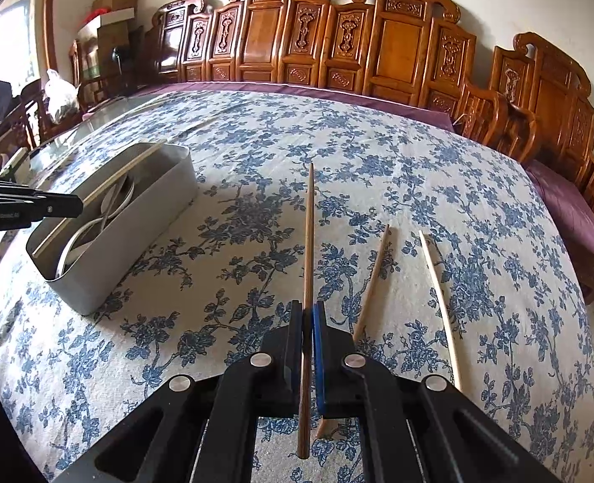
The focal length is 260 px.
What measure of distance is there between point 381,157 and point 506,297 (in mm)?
262

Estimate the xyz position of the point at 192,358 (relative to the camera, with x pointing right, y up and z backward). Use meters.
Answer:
(-0.075, -0.082, -0.161)

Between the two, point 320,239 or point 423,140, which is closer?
point 320,239

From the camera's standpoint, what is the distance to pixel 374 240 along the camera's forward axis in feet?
0.802

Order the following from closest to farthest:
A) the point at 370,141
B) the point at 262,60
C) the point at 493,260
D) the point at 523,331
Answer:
1. the point at 523,331
2. the point at 493,260
3. the point at 370,141
4. the point at 262,60

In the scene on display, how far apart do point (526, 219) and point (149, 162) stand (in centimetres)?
56.1

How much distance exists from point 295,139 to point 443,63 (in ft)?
3.264

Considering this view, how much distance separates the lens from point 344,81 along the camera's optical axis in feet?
3.416

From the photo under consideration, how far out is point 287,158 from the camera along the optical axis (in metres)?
0.350

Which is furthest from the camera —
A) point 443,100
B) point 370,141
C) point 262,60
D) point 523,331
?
point 262,60

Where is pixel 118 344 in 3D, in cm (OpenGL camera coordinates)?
(-14.4, -8.1, -16.0)

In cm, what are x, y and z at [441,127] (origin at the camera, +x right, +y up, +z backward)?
(54.2, 43.6, -80.4)

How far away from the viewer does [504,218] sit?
0.283m

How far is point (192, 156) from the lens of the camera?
0.356 metres

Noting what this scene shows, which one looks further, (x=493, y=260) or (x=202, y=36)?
(x=202, y=36)

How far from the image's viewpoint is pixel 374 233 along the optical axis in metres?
0.251

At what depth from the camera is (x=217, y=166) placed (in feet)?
1.096

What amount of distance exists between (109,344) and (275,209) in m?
0.210

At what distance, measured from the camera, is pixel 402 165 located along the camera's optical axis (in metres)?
0.352

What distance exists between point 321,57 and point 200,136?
0.962m

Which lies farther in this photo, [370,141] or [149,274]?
[370,141]

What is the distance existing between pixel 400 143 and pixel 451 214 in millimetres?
191

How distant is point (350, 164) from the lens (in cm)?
34.3
